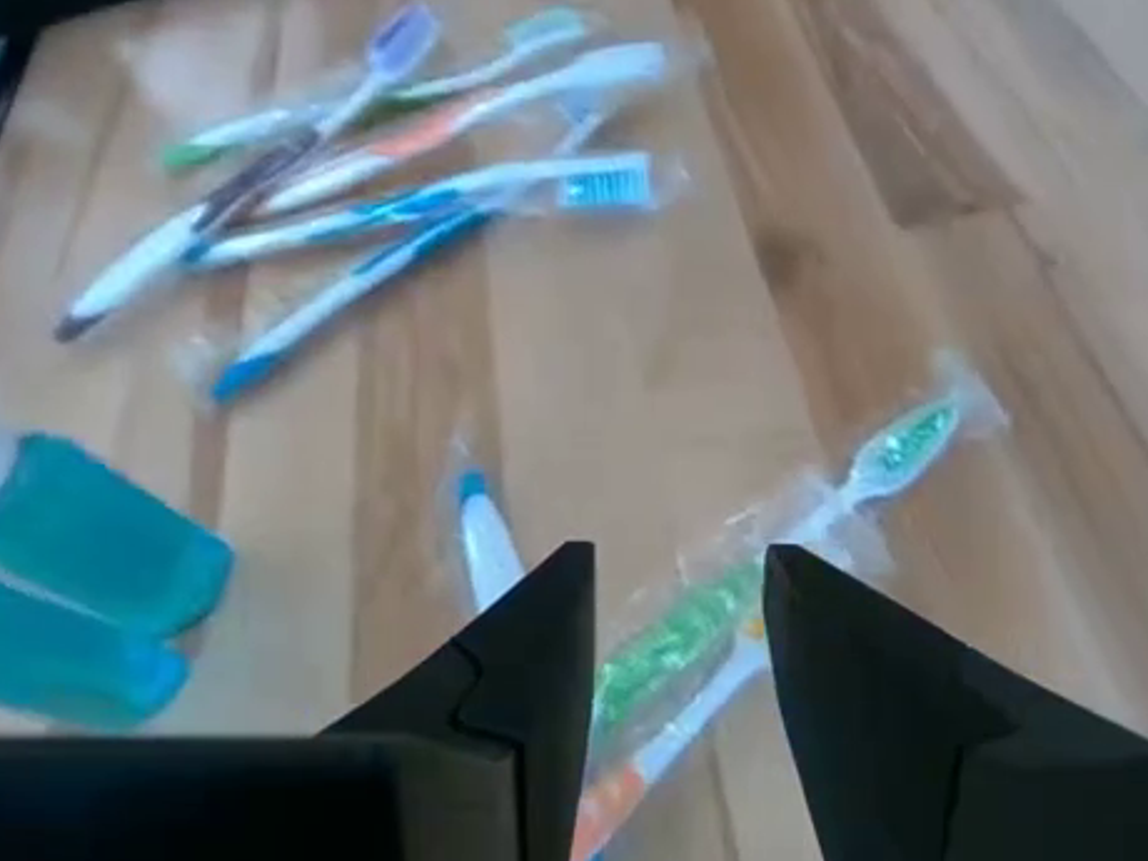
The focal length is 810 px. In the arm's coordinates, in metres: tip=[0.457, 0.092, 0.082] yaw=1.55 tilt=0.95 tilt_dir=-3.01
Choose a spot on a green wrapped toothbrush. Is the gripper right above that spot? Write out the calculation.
Green wrapped toothbrush: at (667, 640)
Where the gripper would land: (736, 732)
Gap right in the image ≈ -0.014 m
Gap up in the image ≈ 0.023 m
Image right, in the arm's axes = (cos(yaw), sin(yaw)) = (cos(1.55), sin(1.55)) = (0.021, 1.000)
Image up, in the arm's axes = (-sin(yaw), cos(yaw)) = (-1.000, 0.021)
Move = gap right × image right + gap up × image up = -0.014 × (0.021, 1.000) + 0.023 × (-1.000, 0.021) = (-0.023, -0.014) m
New position = tip + move = (0.457, 0.092) + (-0.023, -0.014) = (0.434, 0.078) m
Length of the move = √((-0.023)² + (-0.014)²) = 0.027 m
Lined up (within 0.02 m)? 0.027 ≥ 0.02, so no
